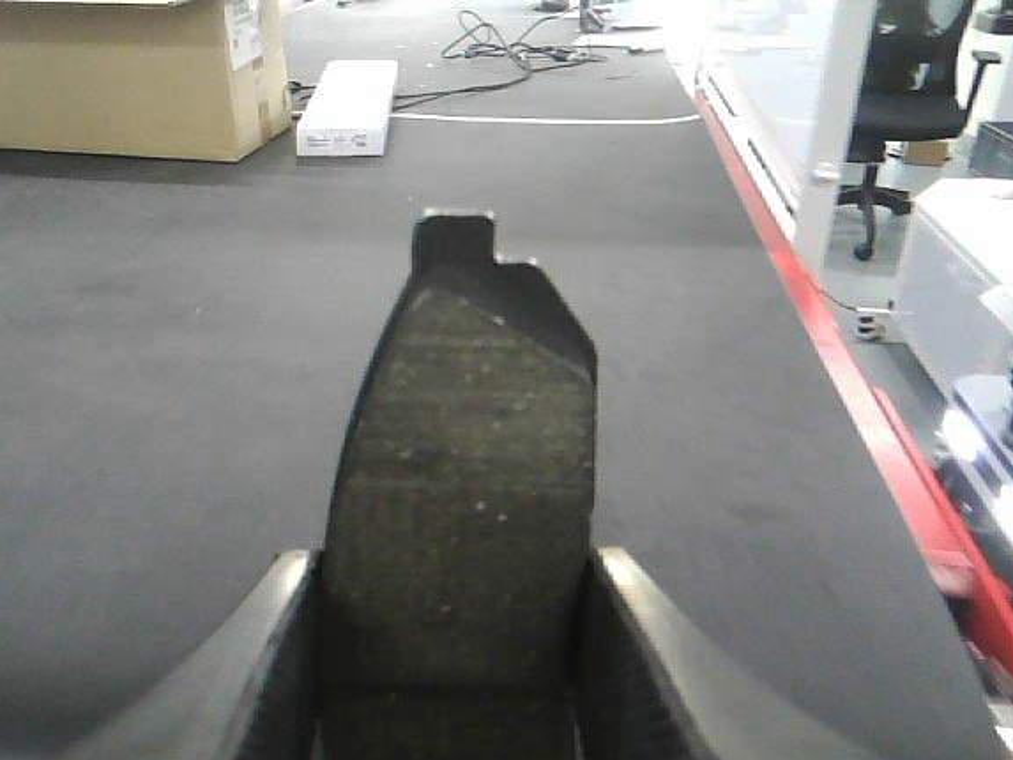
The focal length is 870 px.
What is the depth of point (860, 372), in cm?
72.9
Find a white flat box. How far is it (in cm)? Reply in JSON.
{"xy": [347, 106], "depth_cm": 144.6}
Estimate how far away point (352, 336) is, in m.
0.826
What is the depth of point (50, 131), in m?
1.366
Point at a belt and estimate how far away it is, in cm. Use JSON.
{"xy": [117, 354], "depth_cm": 79.8}
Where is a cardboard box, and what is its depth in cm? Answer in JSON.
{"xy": [106, 80], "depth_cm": 130.3}
